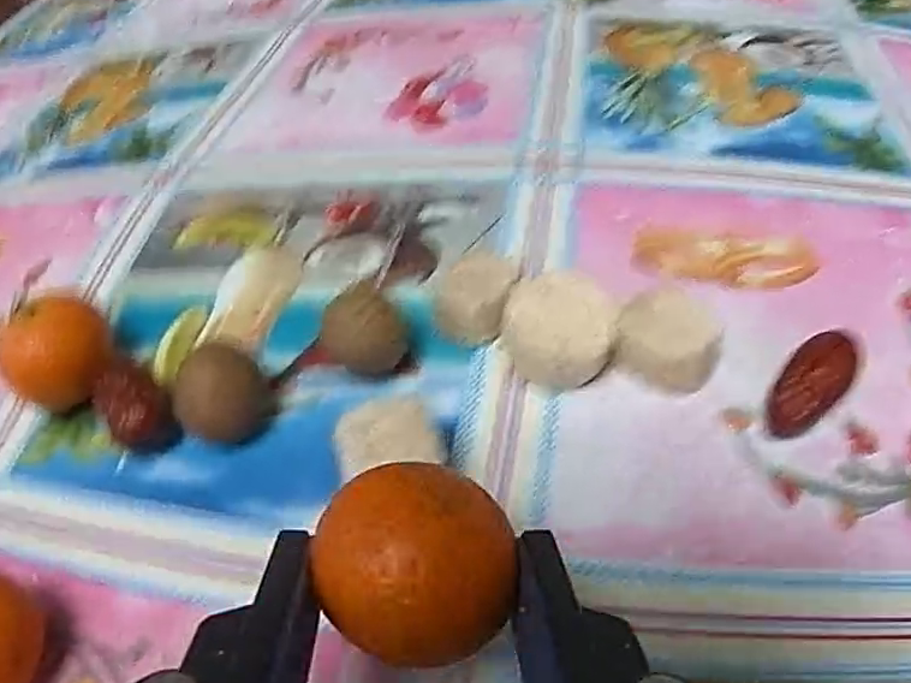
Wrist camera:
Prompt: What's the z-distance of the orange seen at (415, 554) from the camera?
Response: It's roughly 104 millimeters from the lens.

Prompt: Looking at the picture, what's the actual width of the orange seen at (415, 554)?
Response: Something like 31 millimeters.

